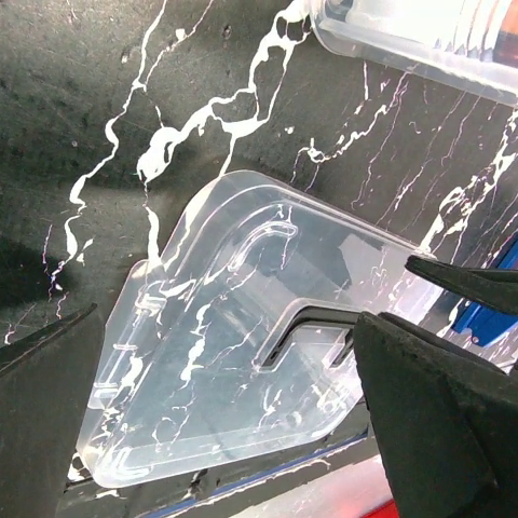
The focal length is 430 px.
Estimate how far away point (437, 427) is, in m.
0.09
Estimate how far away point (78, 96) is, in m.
0.12
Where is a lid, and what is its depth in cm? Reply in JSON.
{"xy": [189, 396], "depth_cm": 24.0}
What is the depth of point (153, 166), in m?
0.15
